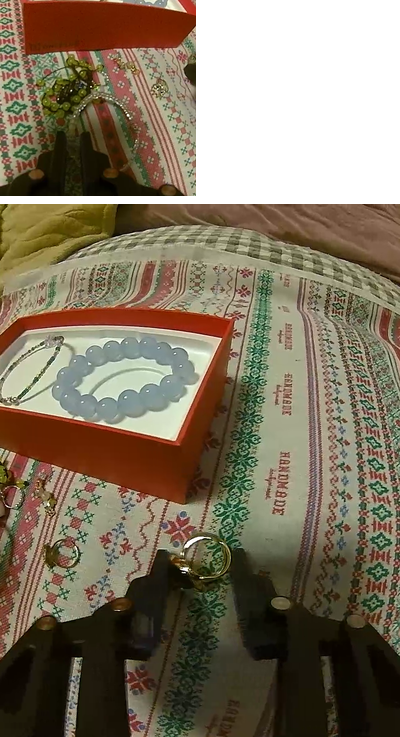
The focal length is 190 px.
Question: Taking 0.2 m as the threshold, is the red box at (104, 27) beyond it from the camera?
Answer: No.

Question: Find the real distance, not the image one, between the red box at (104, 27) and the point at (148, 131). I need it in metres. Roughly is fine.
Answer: 0.10 m.

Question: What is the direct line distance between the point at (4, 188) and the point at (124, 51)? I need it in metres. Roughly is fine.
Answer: 0.16 m.

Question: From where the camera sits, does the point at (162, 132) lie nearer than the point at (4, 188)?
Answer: No.

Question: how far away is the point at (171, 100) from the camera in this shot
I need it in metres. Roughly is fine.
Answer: 0.18 m.

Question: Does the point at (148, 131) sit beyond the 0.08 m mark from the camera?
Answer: Yes.

